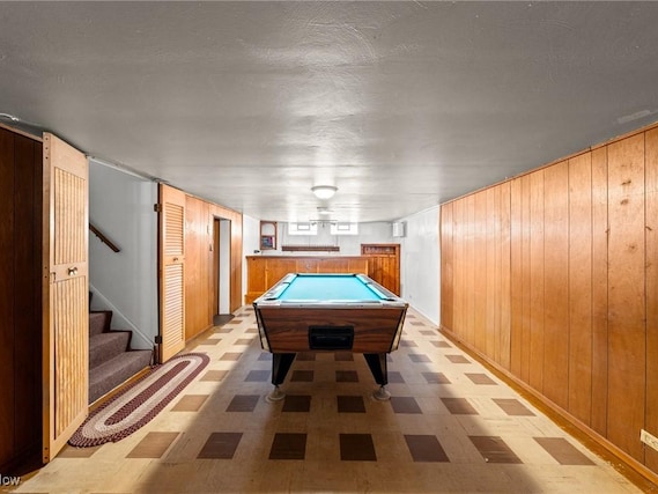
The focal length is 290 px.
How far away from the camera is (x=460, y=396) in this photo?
2.71 m

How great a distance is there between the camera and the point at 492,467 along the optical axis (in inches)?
72.3

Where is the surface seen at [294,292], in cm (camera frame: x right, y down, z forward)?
(-43, 55, 359)

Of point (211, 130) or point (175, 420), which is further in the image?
point (175, 420)

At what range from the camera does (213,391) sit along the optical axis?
2.75 m

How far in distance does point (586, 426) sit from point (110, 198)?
5.00 metres

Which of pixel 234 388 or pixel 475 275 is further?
pixel 475 275

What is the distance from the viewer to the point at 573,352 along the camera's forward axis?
2329 millimetres

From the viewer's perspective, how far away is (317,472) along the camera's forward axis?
5.86ft

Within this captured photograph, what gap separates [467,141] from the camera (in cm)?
201

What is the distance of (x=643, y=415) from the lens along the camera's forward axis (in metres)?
1.80

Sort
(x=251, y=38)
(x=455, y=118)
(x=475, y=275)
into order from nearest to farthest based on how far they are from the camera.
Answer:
(x=251, y=38) → (x=455, y=118) → (x=475, y=275)

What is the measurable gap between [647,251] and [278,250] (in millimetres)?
8027

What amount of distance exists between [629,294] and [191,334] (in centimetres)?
464

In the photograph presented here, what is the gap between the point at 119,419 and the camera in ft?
7.56

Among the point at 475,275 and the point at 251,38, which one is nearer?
the point at 251,38

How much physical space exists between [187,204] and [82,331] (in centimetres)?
234

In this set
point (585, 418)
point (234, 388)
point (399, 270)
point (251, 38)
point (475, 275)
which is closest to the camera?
point (251, 38)

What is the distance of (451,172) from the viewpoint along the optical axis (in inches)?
113

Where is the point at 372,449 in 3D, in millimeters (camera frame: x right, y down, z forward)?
(296, 1368, 1987)

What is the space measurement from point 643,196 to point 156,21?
2.65m

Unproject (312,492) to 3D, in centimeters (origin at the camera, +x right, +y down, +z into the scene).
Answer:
(-9, 138, 165)

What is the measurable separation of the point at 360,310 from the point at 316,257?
470 cm
